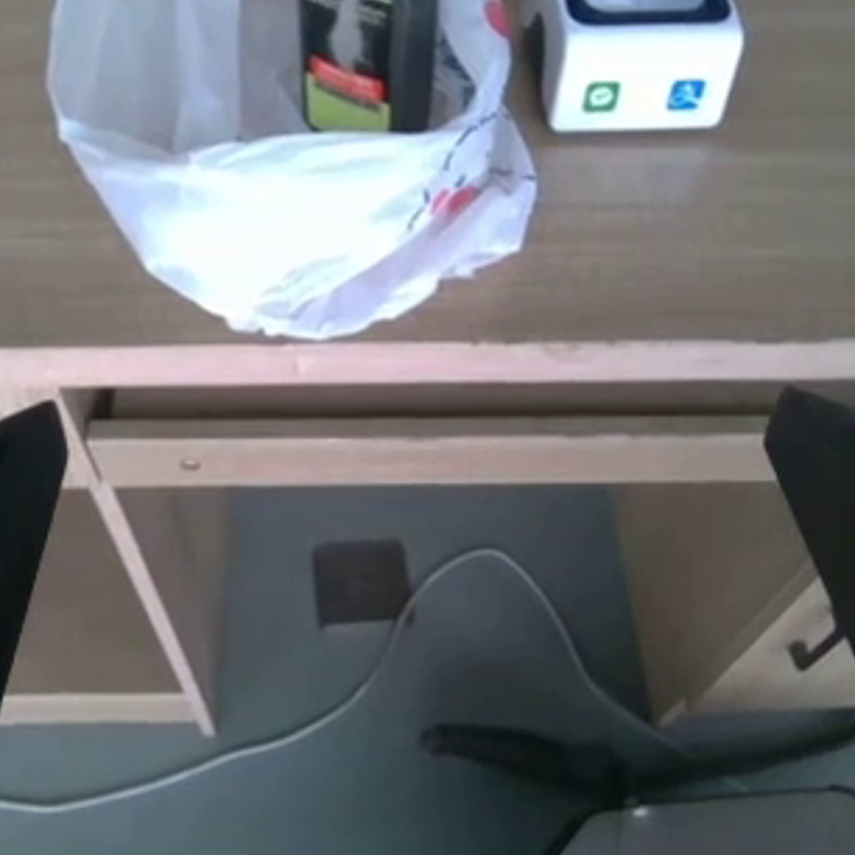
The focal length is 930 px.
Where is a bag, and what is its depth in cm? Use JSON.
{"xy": [269, 199], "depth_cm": 36.1}
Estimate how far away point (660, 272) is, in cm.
43.8
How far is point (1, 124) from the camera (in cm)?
50.2
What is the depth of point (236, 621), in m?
1.084
